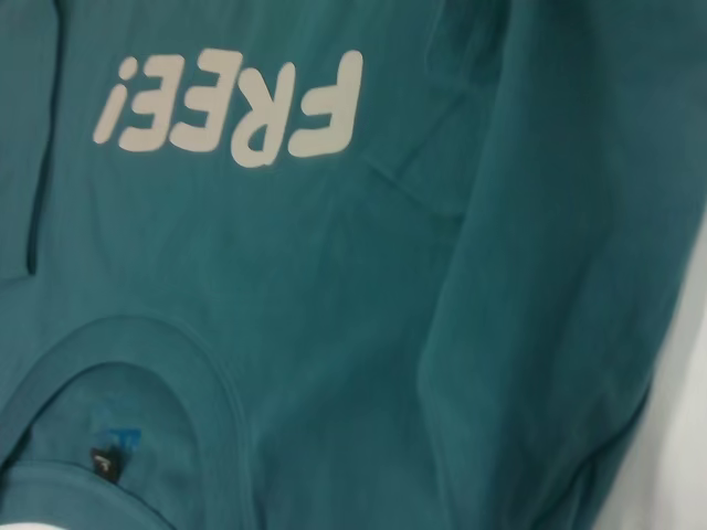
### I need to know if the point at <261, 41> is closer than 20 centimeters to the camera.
no

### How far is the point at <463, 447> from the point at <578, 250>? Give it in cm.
Roughly 7.1 centimeters.

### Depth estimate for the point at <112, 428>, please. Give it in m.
0.324 meters, roughly.

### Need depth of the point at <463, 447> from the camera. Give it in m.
Maybe 0.202 meters.

